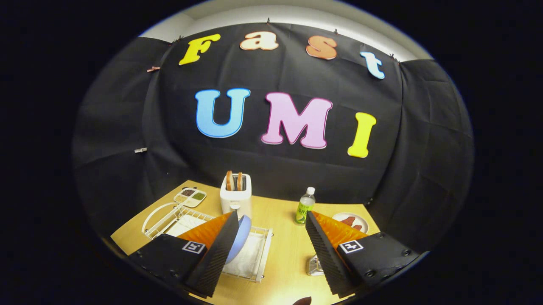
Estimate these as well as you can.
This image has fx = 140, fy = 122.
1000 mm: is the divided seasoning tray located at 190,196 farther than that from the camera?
No

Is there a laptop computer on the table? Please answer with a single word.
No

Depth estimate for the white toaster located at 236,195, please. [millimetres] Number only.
467

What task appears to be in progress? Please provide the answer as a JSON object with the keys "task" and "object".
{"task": "handling a dish at the rack with a gripper", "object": "blue plate-like item"}

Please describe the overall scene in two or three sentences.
A fisheye view shows a light wooden table holding a white toaster, a bottle with a green label, a white wire rack and several other kitchen items. Behind the table hangs a black cloth decorated with large colourful letters that spell "Fast UMI". Two gripper fingers with orange and black parts reach in from the bottom of the view.

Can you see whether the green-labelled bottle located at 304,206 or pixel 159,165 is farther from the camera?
pixel 159,165

